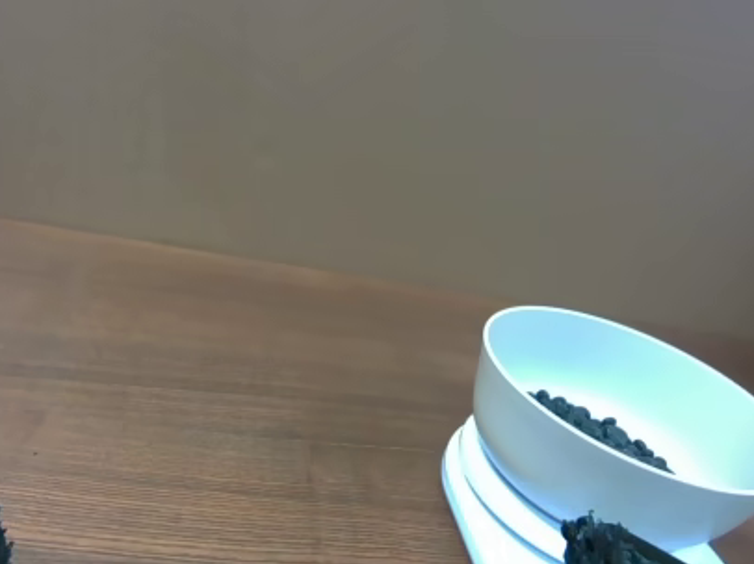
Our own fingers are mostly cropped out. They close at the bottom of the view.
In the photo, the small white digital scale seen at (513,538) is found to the right of the gripper.
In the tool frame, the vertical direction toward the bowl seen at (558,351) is down.
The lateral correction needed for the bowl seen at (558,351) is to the right.
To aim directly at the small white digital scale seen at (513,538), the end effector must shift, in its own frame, down.
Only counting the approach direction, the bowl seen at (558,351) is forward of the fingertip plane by 28 cm.
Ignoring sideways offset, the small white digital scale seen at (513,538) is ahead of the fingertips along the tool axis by 17 cm.
